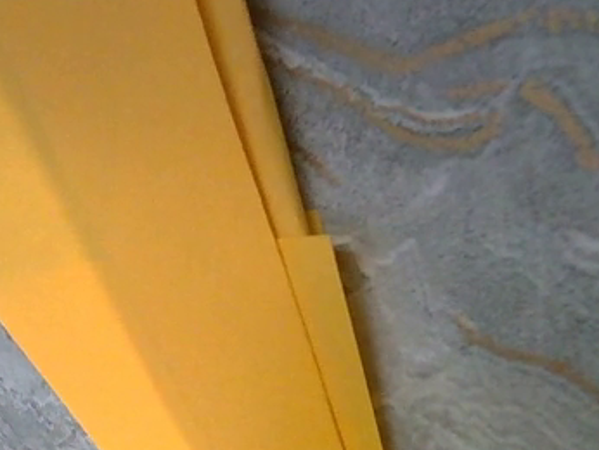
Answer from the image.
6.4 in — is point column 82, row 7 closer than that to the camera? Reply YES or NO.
YES.

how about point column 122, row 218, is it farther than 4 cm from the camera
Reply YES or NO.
YES.

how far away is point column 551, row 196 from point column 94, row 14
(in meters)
I'd say 0.054 m.

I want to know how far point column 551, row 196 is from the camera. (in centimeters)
Looks like 5.6 cm.

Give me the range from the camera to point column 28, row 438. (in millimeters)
The depth is 142 mm.

